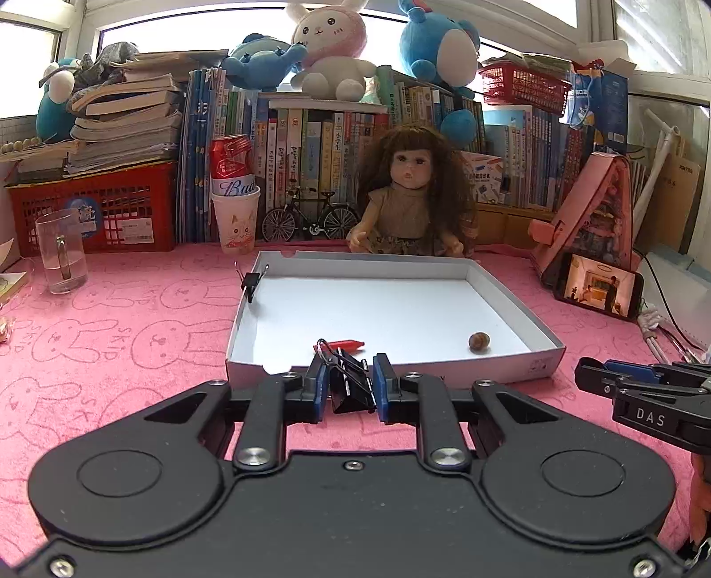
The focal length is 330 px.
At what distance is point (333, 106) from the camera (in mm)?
516

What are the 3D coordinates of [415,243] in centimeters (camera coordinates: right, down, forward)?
(10.0, -5.9, 52.7)

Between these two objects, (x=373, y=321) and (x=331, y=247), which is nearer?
(x=373, y=321)

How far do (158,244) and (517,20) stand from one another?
985mm

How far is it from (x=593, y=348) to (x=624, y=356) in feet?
0.169

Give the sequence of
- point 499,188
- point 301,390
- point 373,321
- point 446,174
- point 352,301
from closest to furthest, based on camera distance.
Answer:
point 301,390, point 373,321, point 352,301, point 446,174, point 499,188

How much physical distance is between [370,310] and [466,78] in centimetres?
56.0

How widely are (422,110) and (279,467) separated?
2.162ft

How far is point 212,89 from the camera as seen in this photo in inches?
17.03

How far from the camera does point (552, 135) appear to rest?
2.024ft

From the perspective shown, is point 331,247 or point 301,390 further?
point 331,247

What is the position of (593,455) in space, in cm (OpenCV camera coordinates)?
(5.1, 3.7, 4.9)

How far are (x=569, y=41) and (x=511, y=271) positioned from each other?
30.15 inches

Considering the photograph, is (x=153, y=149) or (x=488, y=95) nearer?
(x=153, y=149)

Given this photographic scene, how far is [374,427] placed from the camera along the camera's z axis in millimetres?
223

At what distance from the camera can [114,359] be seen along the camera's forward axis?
0.243 m

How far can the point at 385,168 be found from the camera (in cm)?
49.5

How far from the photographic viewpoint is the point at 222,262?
468mm

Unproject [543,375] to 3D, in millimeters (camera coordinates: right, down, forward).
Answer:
(187, 94, 278)

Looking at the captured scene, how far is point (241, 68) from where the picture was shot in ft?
1.556

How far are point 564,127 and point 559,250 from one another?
38.3cm

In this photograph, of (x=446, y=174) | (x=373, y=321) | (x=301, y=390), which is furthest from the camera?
(x=446, y=174)

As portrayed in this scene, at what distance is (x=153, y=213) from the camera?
468mm
